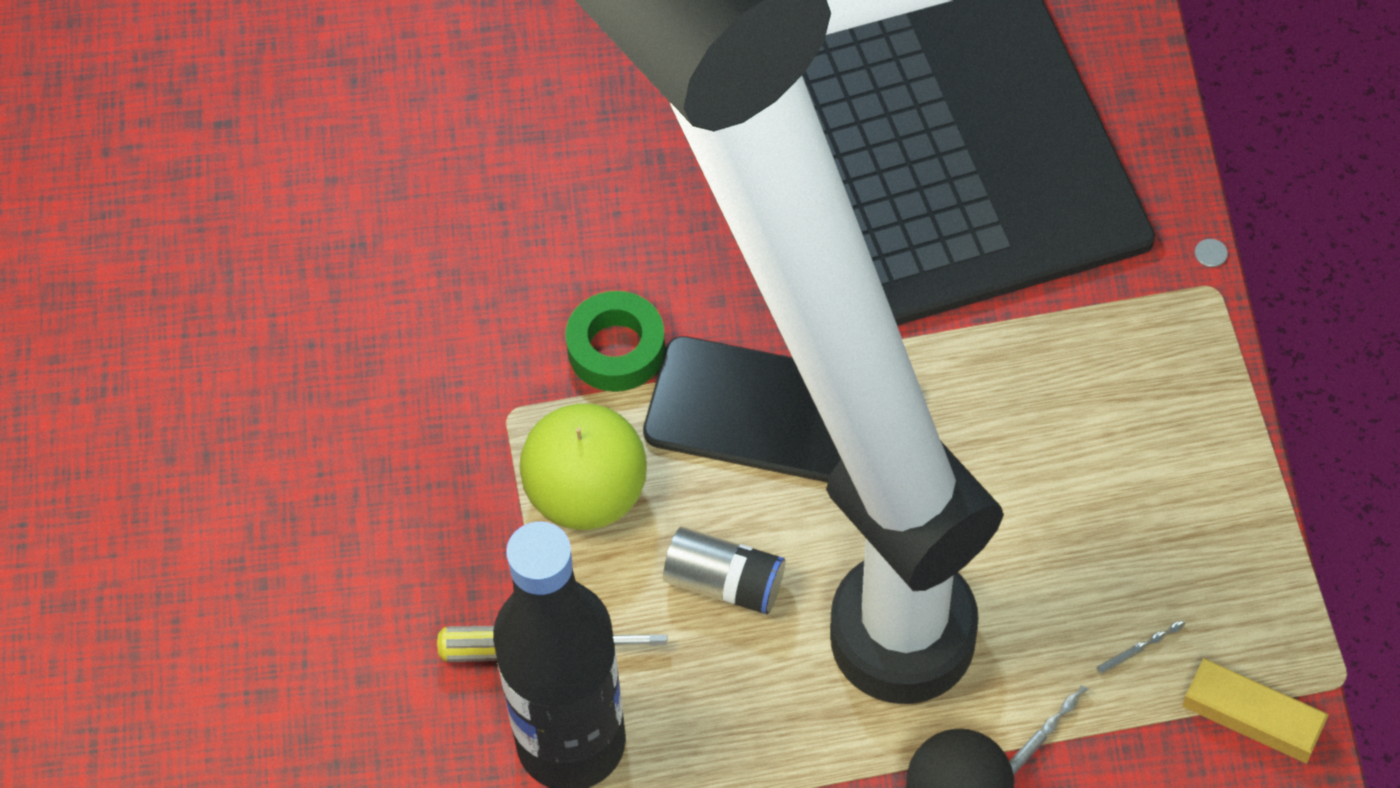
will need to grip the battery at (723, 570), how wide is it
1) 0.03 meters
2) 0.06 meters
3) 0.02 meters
1) 0.03 meters
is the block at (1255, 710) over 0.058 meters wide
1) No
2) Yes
1) No
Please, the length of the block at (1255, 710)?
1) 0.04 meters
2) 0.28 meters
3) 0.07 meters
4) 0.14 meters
3) 0.07 meters
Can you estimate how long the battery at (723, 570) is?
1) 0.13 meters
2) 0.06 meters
2) 0.06 meters
